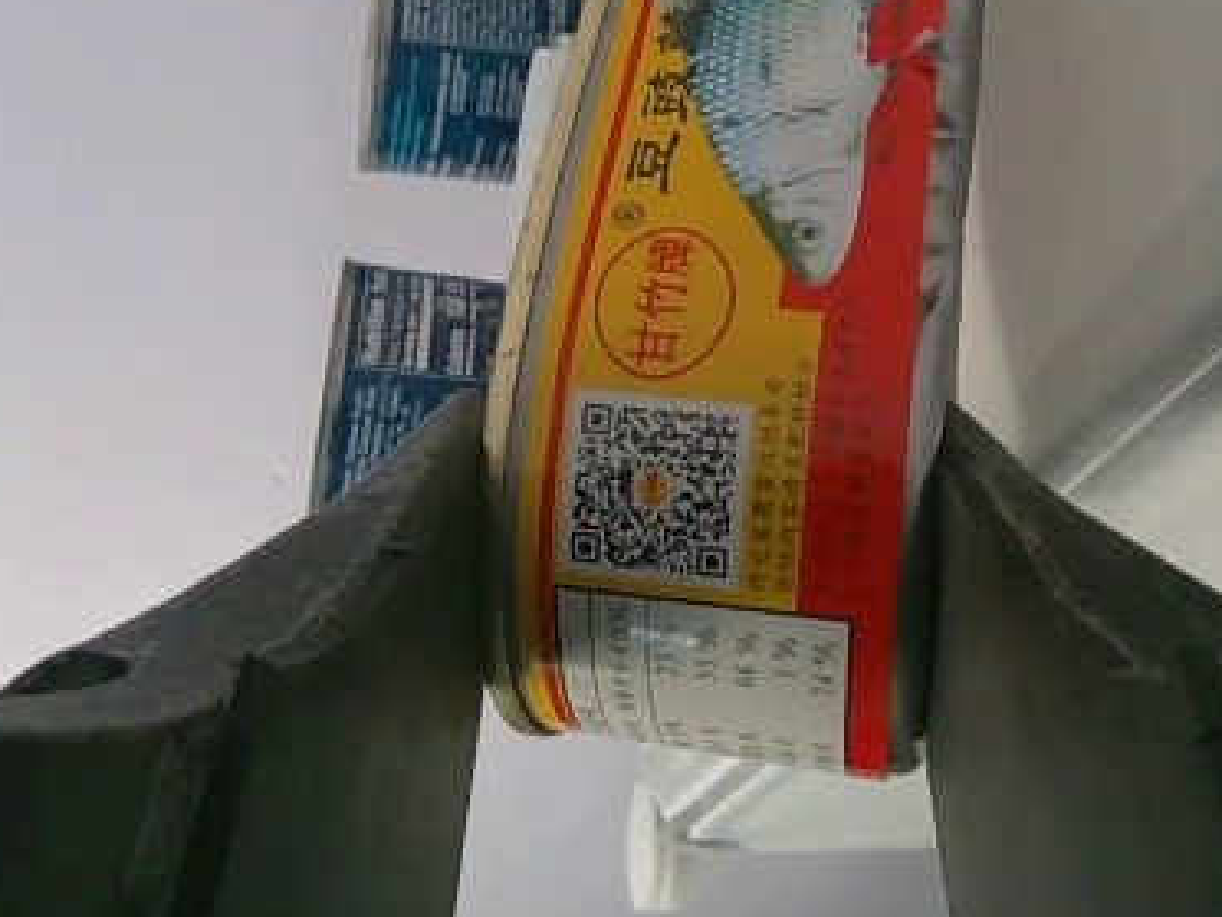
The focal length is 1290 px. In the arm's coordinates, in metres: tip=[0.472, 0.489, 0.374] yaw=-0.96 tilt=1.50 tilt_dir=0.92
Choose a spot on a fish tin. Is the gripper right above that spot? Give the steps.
Fish tin: at (747, 238)
Spot straight below the gripper: (1084, 435)
Error right in the picture ≈ 0.024 m (measured in the arm's xy plane; from this camera angle, the point appears left of the landing spot)
Error up in the picture ≈ 0.012 m
Picture right, in the arm's axes = (cos(yaw), sin(yaw)) = (cos(-0.96), sin(-0.96)) = (0.574, -0.819)
Picture up, in the arm's axes = (-sin(yaw), cos(yaw)) = (0.819, 0.574)
Move = error right × picture right + error up × picture up = 0.024 × (0.574, -0.819) + 0.012 × (0.819, 0.574) = (0.024, -0.013) m
Target = tip + move = (0.472, 0.489) + (0.024, -0.013) = (0.496, 0.476) m
Distance to move = √(0.024² + (-0.013)²) = 0.027 m
Lined up (within 0.02 m)? 0.027 ≥ 0.02, so no
